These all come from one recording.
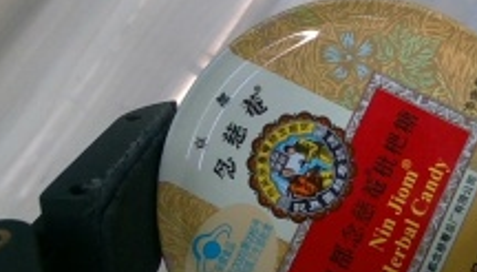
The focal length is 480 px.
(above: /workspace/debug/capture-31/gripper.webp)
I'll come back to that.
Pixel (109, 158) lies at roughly 80 millimeters from the camera.
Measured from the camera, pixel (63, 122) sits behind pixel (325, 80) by 162 millimeters.
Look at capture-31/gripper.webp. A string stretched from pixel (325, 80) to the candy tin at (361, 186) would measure 18 millimeters.
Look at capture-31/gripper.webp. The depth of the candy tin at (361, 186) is 77 millimeters.
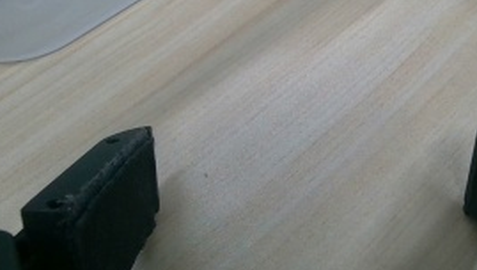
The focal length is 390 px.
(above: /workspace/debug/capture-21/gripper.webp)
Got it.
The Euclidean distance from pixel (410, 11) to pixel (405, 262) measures 86 millimeters.
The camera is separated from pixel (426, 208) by 100 millimeters.
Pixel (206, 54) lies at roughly 129 millimeters from the camera.
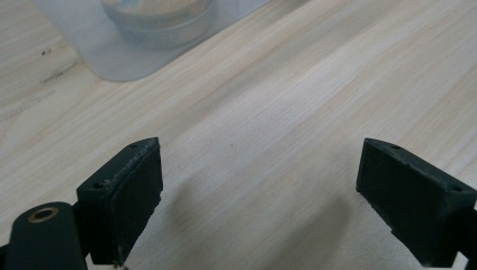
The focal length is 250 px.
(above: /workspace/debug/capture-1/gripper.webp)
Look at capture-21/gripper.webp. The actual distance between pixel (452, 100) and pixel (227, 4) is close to 83 millimeters.
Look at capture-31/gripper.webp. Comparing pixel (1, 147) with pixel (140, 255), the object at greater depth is pixel (1, 147).
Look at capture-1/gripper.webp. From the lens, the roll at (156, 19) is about 133 millimeters away.
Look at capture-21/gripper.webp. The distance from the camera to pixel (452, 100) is 114 millimeters.
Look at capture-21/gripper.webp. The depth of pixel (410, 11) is 130 millimeters.
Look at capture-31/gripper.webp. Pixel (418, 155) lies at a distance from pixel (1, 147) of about 217 millimeters.
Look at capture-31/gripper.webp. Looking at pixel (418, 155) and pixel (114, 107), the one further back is pixel (114, 107).
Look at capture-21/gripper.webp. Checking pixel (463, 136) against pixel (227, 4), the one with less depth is pixel (463, 136).
